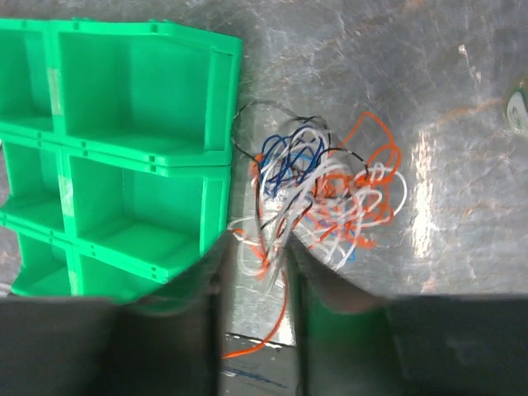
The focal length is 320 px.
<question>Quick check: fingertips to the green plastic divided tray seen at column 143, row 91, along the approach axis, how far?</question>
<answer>26.1 cm</answer>
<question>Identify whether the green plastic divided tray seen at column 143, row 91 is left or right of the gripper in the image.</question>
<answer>left</answer>
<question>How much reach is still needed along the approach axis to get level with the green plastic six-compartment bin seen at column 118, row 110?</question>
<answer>25.4 cm</answer>
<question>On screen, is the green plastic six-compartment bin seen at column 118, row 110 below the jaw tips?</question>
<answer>no</answer>
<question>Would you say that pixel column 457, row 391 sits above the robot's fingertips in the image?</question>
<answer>no</answer>
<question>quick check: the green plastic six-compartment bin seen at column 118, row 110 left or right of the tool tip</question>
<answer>left</answer>
